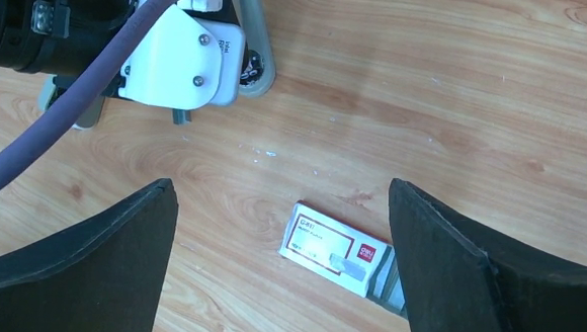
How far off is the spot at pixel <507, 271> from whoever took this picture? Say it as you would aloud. Seven centimetres.
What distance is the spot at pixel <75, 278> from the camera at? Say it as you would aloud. Eight centimetres.
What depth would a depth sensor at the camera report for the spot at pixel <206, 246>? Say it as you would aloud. Thirty-four centimetres.
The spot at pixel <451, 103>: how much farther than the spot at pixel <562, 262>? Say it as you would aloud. Twenty-one centimetres.
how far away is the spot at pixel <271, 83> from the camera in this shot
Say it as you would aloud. Thirty-three centimetres.
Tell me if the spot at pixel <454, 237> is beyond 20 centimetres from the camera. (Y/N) N.
